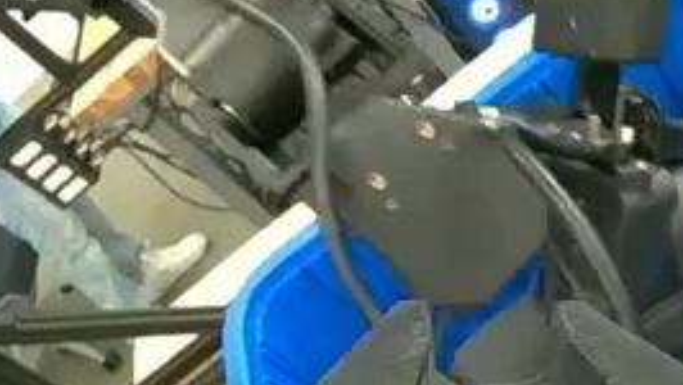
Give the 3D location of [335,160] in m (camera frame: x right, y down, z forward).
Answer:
(-0.001, -0.011, 0.286)

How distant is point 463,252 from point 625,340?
0.19m

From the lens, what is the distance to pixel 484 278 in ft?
0.93

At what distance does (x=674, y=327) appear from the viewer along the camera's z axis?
0.40m

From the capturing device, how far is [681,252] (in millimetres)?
377

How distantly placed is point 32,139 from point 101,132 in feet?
0.62

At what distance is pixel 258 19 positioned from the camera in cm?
34.0

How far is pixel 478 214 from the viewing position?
0.925 ft

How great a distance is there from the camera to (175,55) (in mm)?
351

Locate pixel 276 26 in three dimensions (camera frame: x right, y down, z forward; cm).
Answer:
(-2.5, -6.5, 33.5)

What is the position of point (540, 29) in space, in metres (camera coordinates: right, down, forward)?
(0.094, -0.076, 0.385)

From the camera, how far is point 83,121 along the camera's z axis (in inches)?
74.44

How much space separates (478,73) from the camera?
0.91 meters

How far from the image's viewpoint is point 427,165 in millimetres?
280

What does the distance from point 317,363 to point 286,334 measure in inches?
1.14

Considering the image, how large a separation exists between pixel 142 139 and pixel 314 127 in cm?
172.4

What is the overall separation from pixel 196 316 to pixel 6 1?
4.432 ft
